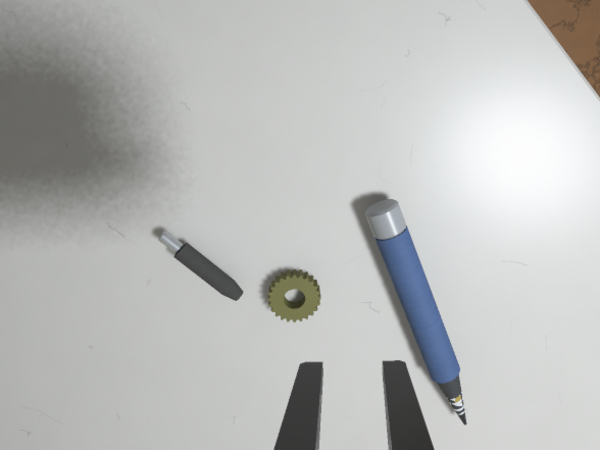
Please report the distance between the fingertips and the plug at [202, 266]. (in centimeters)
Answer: 12.6
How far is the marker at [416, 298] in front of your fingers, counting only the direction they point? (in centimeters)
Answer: 10.2
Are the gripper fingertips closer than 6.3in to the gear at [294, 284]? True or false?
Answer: True
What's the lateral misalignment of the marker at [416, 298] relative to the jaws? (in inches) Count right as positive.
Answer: 1.2
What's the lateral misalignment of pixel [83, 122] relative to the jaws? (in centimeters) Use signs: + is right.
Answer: -11.3
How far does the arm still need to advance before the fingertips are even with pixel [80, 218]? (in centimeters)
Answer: 10.8
